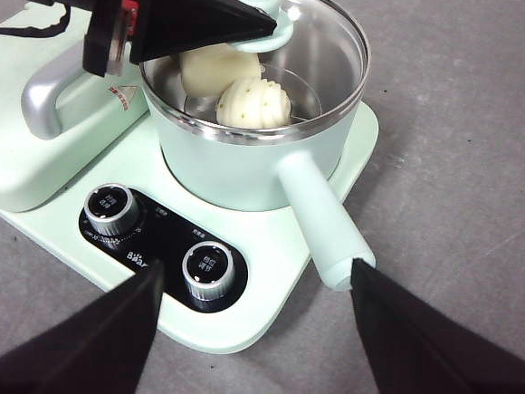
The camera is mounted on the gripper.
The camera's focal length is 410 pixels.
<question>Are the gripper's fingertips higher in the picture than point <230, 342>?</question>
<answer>yes</answer>
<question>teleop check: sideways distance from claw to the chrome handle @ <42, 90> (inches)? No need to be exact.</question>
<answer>6 in to the left</answer>
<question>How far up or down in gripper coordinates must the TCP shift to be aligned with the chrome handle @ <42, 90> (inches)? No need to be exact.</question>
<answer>1 in up</answer>
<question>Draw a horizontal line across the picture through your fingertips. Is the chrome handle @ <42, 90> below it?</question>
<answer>no</answer>
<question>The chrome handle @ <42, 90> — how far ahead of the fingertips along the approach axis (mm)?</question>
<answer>177 mm</answer>
